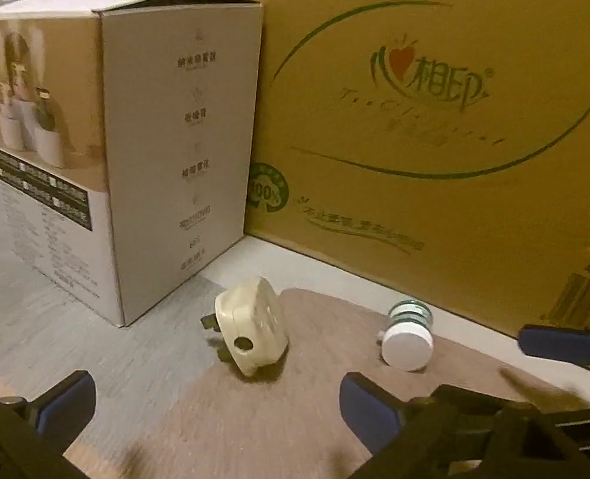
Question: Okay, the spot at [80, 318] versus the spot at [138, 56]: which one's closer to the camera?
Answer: the spot at [138, 56]

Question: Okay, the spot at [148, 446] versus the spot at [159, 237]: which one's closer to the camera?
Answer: the spot at [148, 446]

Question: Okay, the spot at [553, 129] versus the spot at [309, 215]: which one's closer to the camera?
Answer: the spot at [553, 129]

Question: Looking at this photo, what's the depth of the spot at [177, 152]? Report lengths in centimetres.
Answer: 23.0 centimeters

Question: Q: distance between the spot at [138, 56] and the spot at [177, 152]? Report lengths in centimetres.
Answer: 6.4 centimeters

